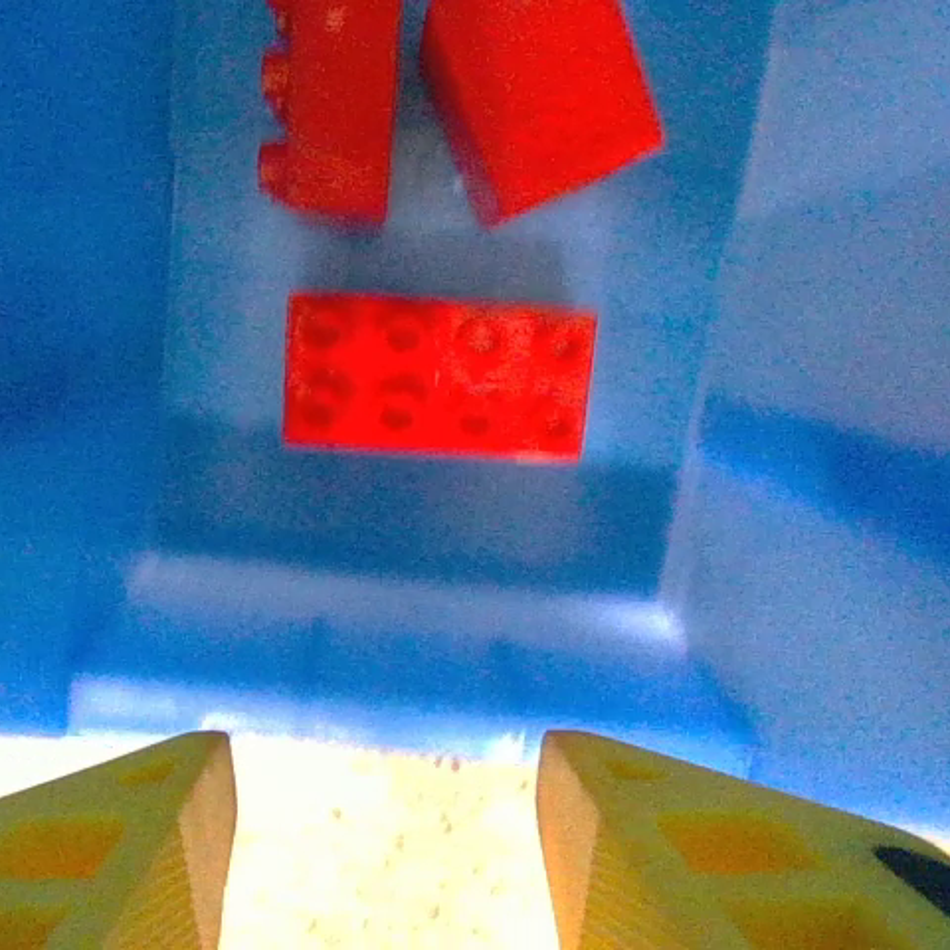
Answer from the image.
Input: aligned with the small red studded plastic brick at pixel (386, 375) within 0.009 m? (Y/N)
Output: N
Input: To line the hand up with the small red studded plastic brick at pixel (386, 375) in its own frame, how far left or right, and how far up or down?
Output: right by 0.001 m / up by 0.021 m
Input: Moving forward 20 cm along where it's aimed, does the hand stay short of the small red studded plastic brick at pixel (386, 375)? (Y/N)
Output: N
